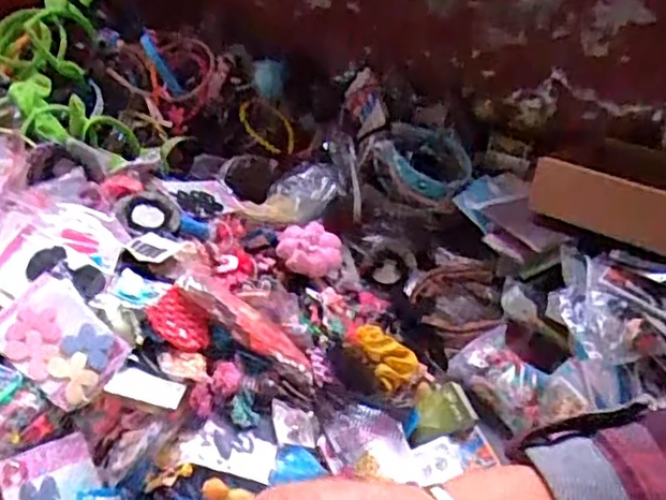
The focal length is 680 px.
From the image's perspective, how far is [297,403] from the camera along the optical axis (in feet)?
2.792

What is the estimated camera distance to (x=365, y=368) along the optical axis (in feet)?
2.920

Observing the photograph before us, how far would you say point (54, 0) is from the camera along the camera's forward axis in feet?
3.881

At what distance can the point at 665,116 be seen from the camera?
1.291 meters

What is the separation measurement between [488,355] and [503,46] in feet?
2.113

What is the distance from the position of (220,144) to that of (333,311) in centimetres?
48.0

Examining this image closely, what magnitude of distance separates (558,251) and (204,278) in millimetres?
510

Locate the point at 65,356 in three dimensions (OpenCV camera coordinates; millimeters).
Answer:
(-304, 122, 770)

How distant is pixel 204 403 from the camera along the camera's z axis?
819 millimetres

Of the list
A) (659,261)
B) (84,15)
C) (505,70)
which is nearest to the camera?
(659,261)

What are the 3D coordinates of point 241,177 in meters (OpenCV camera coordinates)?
(-0.170, -0.135, 1.268)

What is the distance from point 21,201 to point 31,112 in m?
0.245

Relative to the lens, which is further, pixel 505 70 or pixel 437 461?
pixel 505 70

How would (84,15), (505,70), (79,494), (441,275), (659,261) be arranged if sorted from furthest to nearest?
(505,70) → (84,15) → (441,275) → (659,261) → (79,494)

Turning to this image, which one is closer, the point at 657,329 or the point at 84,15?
the point at 657,329

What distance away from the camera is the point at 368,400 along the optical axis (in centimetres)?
87.2

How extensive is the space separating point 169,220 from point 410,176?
1.273ft

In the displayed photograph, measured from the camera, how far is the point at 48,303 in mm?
786

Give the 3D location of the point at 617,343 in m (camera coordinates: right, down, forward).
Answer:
(0.347, 0.115, 0.848)

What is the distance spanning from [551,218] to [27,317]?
28.67 inches

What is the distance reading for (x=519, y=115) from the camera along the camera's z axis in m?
1.395

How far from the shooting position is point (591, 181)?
976mm

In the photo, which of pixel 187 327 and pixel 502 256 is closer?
pixel 187 327
